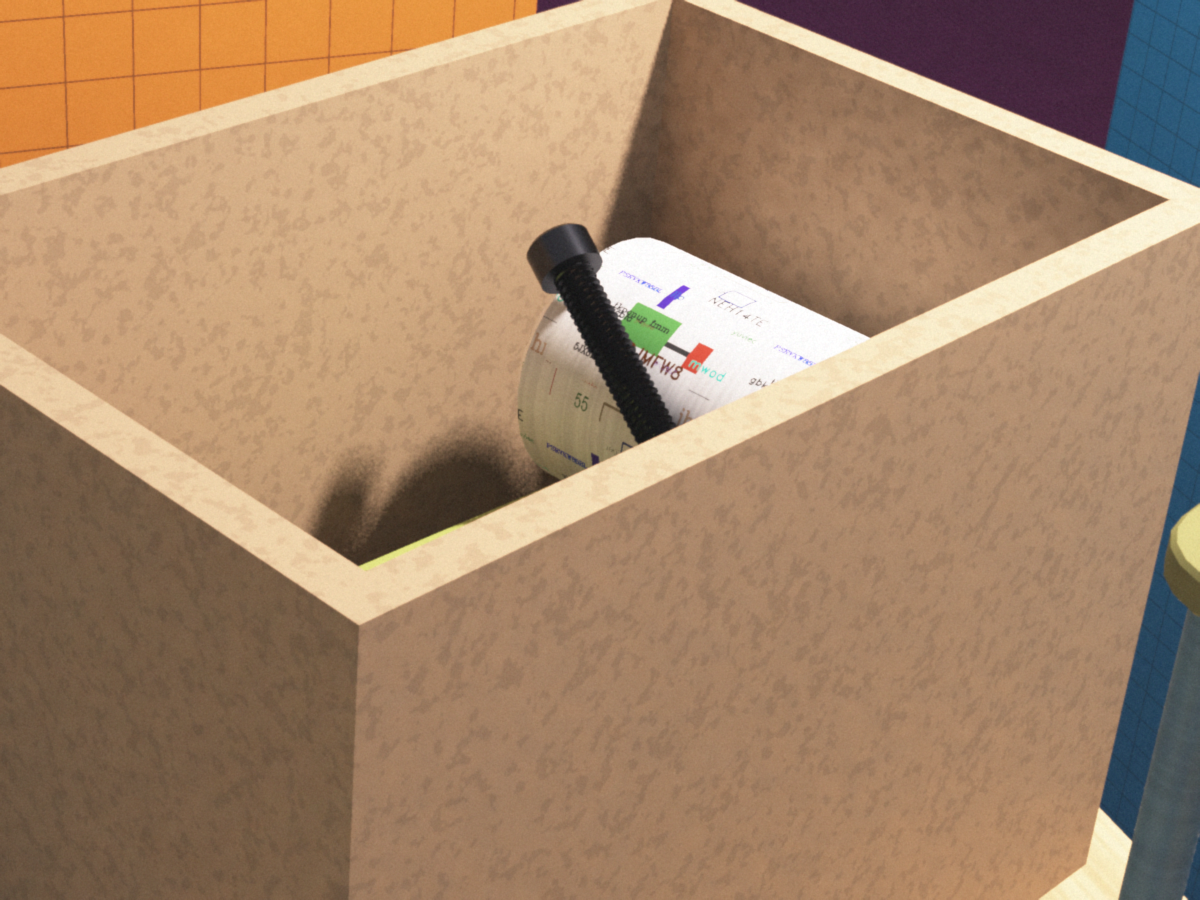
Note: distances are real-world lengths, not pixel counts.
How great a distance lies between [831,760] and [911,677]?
0.031 m

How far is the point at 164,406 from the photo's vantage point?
66.3 cm

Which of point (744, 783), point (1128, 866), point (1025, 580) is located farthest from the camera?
point (1025, 580)

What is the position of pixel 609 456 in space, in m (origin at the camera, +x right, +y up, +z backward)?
(0.003, -0.002, -0.689)

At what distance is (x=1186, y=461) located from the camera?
116.5 centimetres

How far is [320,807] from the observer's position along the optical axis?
48.3 centimetres

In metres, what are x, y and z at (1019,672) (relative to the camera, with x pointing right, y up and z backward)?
(0.112, -0.059, -0.668)

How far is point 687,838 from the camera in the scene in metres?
0.574

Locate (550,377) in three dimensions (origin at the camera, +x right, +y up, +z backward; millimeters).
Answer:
(-14, 20, -698)

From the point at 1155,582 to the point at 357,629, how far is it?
809 millimetres

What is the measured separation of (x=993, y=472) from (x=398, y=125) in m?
0.192

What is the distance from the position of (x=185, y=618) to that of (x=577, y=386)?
0.216 meters

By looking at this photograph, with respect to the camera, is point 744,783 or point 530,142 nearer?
point 744,783

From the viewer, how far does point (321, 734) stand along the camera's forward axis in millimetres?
475

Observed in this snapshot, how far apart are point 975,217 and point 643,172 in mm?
121

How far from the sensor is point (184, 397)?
0.667 metres

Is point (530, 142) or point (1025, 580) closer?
point (1025, 580)

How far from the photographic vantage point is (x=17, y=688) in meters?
0.557

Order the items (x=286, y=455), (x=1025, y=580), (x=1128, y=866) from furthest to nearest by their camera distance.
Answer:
(x=286, y=455)
(x=1025, y=580)
(x=1128, y=866)

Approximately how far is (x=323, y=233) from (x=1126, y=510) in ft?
0.752

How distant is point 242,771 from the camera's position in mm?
500

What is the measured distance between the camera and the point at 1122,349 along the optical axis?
0.634 m

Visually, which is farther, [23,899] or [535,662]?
[23,899]
